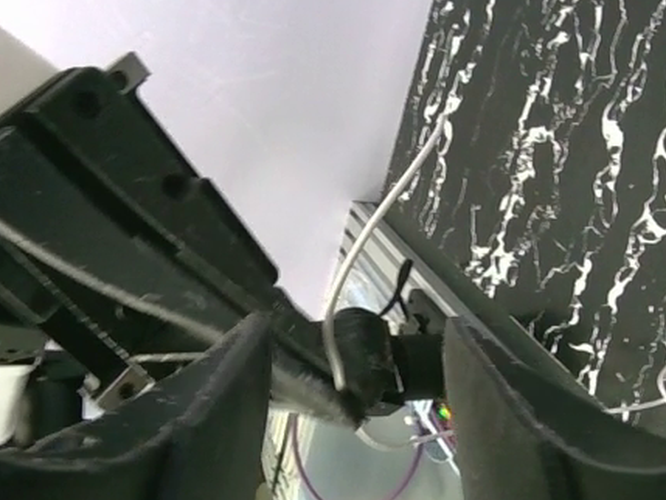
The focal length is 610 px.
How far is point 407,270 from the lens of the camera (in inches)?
25.20

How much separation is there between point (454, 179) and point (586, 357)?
0.239 meters

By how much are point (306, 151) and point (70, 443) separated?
0.728 metres

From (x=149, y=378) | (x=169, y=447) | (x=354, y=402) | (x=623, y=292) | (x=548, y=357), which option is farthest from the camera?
(x=548, y=357)

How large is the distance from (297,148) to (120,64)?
23.32 inches

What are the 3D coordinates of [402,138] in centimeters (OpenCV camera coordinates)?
(8.4, -13.2, 72.1)

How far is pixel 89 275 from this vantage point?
0.533 feet

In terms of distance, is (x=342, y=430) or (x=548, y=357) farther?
(x=342, y=430)

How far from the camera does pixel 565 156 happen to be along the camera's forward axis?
0.471 meters

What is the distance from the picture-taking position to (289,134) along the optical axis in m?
0.767

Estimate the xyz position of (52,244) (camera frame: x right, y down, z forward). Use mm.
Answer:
(-73, -1, 162)

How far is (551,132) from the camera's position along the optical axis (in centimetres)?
48.6

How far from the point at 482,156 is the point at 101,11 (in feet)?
1.374

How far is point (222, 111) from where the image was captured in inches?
28.63

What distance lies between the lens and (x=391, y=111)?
0.784 meters

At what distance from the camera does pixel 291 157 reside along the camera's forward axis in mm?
783

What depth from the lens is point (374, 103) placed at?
2.563 feet

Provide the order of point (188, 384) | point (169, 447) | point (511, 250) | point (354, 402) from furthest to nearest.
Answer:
point (511, 250)
point (354, 402)
point (188, 384)
point (169, 447)

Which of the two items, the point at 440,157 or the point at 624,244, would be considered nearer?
the point at 624,244

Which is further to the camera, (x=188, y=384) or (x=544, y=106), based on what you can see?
(x=544, y=106)

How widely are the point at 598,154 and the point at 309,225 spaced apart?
463mm

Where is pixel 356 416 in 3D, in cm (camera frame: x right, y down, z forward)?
(0.7, 4.6, 16.6)

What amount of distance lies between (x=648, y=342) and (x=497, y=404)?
358 millimetres
